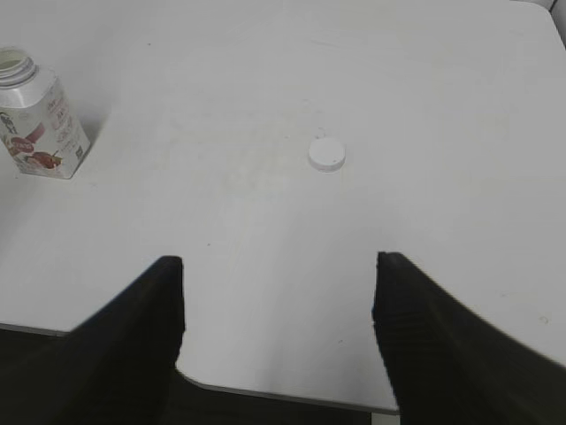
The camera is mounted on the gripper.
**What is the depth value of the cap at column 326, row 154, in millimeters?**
About 460 mm from the camera.

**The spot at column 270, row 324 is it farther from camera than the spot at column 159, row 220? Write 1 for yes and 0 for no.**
0

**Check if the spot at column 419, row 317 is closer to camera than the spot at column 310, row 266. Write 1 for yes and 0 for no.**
1

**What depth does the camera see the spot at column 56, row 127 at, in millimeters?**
Around 401 mm.

